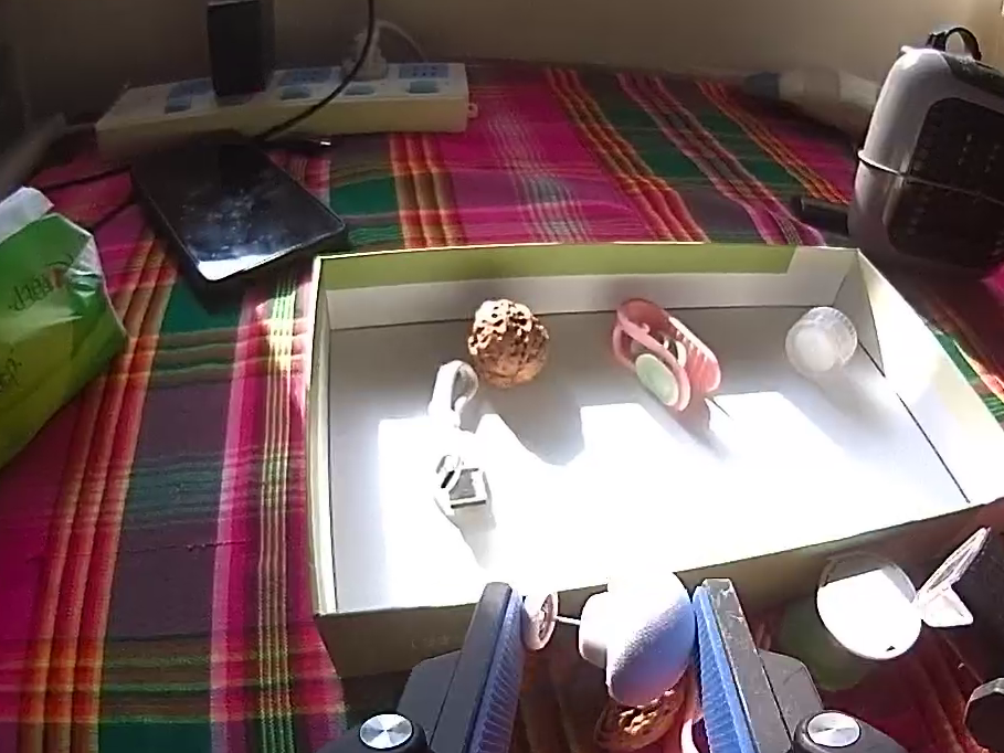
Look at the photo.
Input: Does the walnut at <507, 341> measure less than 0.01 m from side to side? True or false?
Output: false
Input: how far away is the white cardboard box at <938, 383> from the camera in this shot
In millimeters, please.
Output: 262 mm
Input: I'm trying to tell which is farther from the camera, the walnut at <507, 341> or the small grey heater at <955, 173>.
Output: the small grey heater
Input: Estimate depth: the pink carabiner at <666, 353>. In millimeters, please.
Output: 252 mm
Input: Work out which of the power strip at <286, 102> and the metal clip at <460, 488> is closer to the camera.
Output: the metal clip
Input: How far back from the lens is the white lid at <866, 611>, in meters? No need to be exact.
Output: 0.17 m
